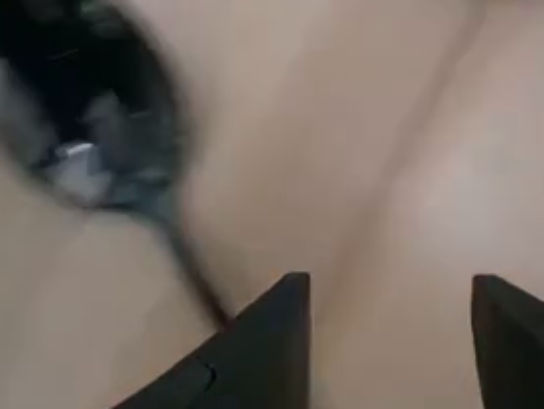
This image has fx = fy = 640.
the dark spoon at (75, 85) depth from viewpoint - 0.133 metres
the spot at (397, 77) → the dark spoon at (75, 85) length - 0.070 metres
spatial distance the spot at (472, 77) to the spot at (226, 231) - 0.067 metres
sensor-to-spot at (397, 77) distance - 0.144 metres
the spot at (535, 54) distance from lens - 0.143 metres
